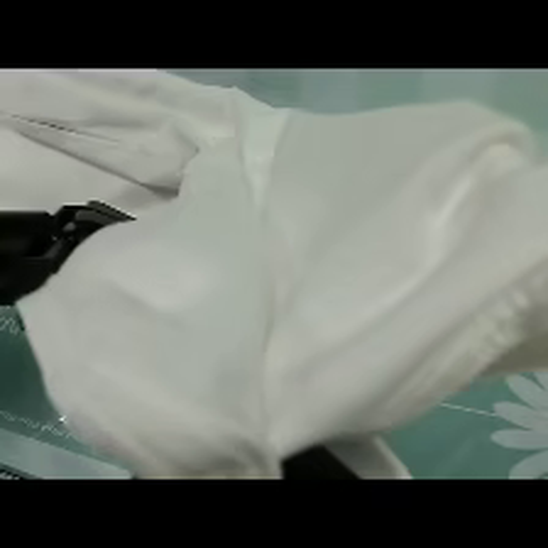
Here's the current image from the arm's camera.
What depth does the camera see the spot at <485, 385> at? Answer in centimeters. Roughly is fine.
37

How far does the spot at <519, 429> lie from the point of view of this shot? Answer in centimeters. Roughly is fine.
37

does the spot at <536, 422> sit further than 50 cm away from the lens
No

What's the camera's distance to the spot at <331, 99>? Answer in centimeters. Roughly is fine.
37

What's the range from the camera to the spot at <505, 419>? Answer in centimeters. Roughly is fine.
38

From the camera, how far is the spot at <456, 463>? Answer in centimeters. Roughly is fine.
40

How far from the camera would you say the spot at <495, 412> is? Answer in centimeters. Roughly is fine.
38

